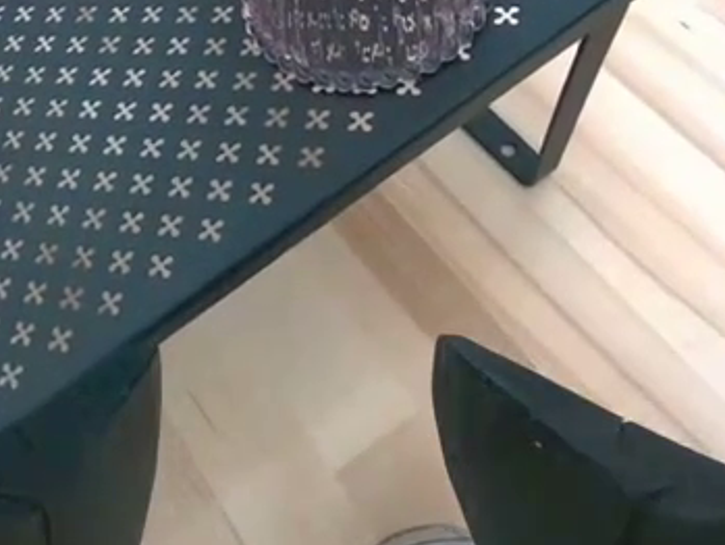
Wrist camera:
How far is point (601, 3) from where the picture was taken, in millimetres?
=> 187 mm.
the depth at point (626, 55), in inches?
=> 13.3 in.
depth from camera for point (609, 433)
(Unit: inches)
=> 3.0 in.
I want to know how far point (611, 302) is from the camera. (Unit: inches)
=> 11.9 in.
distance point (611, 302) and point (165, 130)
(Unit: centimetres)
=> 20.3 cm.
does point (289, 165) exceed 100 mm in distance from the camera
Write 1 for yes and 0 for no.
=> 1
